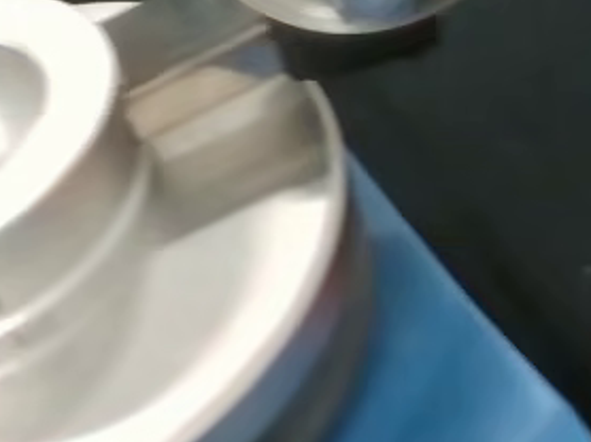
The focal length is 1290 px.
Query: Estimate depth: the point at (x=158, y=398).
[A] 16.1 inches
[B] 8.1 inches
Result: B
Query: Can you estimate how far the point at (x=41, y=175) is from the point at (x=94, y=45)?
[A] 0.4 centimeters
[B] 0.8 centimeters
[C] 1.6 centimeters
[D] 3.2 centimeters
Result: D
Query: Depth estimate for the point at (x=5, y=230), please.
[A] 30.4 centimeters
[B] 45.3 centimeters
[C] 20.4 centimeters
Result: C
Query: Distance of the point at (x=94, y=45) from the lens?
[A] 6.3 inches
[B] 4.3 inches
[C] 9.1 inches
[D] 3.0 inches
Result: C
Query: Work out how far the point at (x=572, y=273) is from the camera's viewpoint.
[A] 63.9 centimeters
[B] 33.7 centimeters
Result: B
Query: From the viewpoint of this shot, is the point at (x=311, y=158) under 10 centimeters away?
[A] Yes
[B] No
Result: B
